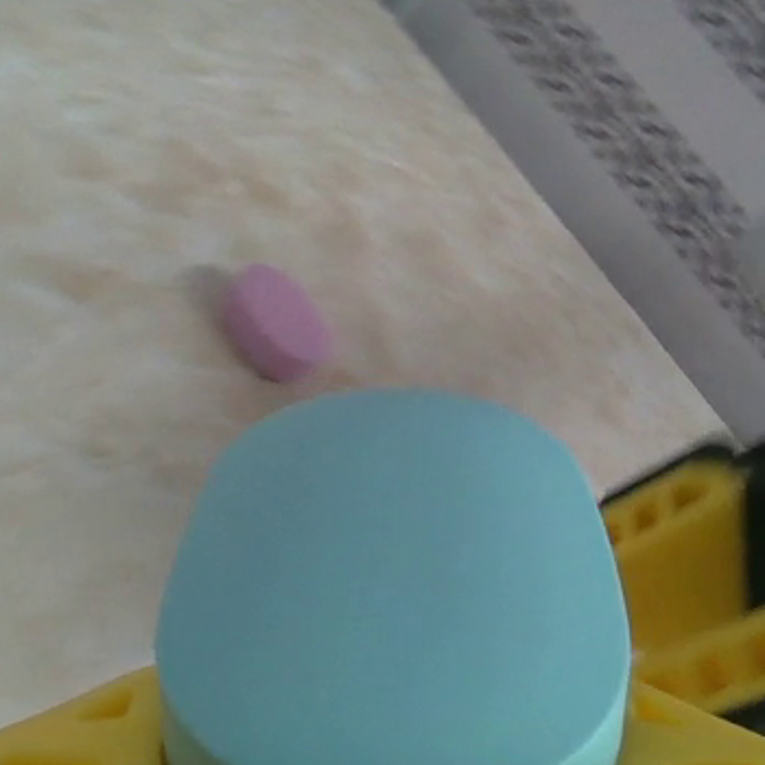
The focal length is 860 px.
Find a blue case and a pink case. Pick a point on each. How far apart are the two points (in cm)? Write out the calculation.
Blue case: pixel (387, 624), depth ≈ 7.3 cm
Pink case: pixel (274, 324), depth ≈ 41.0 cm
Difference in the image plane ≈ 7.6 cm
Depth difference = 41.0 − 7.3 = 33.7 cm
Total distance = √(difference in the image plane² + depth difference²) = √(7.6² + 33.7²) = 34.5 cm
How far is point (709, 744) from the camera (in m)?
0.074
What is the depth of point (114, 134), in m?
0.453
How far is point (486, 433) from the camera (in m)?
0.094
